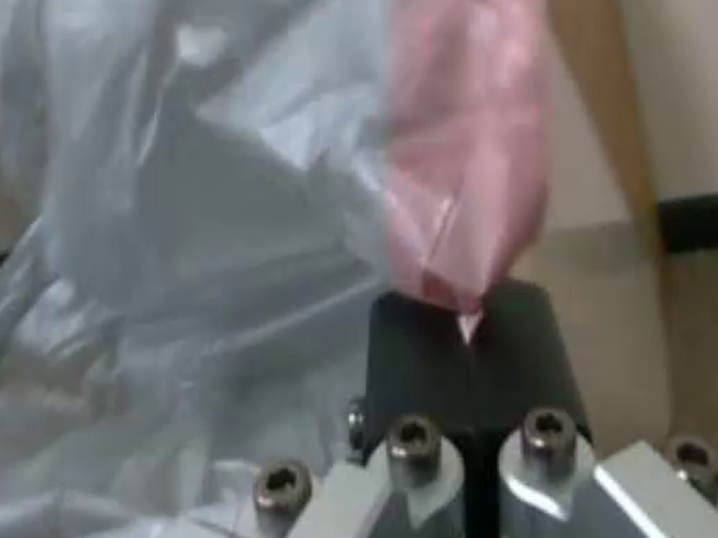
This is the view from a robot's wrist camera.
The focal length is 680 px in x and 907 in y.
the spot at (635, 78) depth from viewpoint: 26.8 in
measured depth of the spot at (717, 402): 25.2 in
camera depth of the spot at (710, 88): 25.7 in
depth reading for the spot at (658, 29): 25.3 in
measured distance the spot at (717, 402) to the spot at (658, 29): 11.0 in
